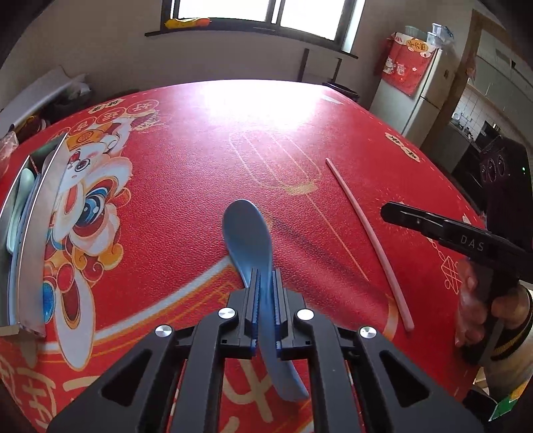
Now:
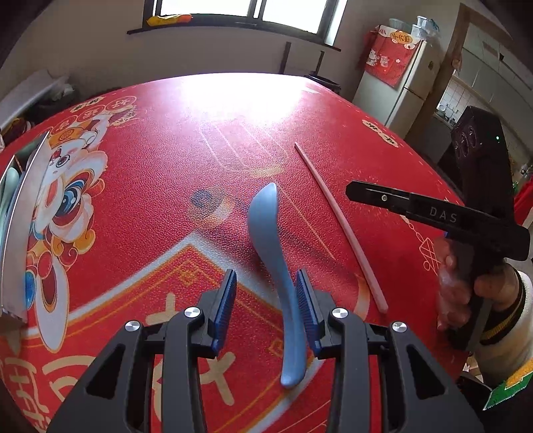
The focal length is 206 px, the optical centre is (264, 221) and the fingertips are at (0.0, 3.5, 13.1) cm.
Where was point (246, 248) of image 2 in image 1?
[286, 270]
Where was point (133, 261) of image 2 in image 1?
[167, 281]
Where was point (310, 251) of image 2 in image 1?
[346, 272]
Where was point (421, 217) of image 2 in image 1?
[451, 243]
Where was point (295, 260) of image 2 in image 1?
[333, 282]
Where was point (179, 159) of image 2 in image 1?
[211, 172]
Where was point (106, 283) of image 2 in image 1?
[138, 303]
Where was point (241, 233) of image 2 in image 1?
[281, 254]
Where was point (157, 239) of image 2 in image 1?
[194, 259]
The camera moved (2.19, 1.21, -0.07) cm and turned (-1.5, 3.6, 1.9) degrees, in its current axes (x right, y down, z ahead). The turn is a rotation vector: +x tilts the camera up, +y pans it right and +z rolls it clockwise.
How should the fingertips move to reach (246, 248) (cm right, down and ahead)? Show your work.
In image 1: (286, 270)
Lens distortion: small
Without the rotation = (286, 270) rotated by (1.5, -3.6, -1.9) degrees = (274, 264)
Shift in x = 274 - 246 = 28 px
Pixels from centre = 274 - 264 = 10 px
Depth = (focal length × move right - pixels from centre × move ahead) / shift = (206 × 2.19 - 10 × (-0.07)) / 28 = (451.14 - (-0.7)) / 28 = 451.84 / 28 = 16.1 cm
Right of the camera = (x - centre x) × depth / focal length = (246 - 264) × 16.1 / 206 = -1.4 cm
Down from the camera = (y - centre y) × depth / focal length = (248 - 221) × 16.1 / 206 = 2.1 cm
Offset = (right, down, depth) - fingertips = (-1.4, 2.1, 16.1) - (0.0, 3.5, 13.1) = (-1.4, -1.4, 3.0) cm
Between the fingers? no
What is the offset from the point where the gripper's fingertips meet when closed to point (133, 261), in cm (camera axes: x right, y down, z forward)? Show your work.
In image 1: (167, 281)
Lens distortion: too large to triangulate
Depth by eye ≈ 12.8 cm
Right of the camera ≈ -9.8 cm
Down from the camera ≈ 2.9 cm
Offset = (right, down, depth) - fingertips = (-9.8, 2.9, 12.8) - (0.0, 3.5, 13.1) = (-9.8, -0.6, -0.3) cm
Between the fingers? no
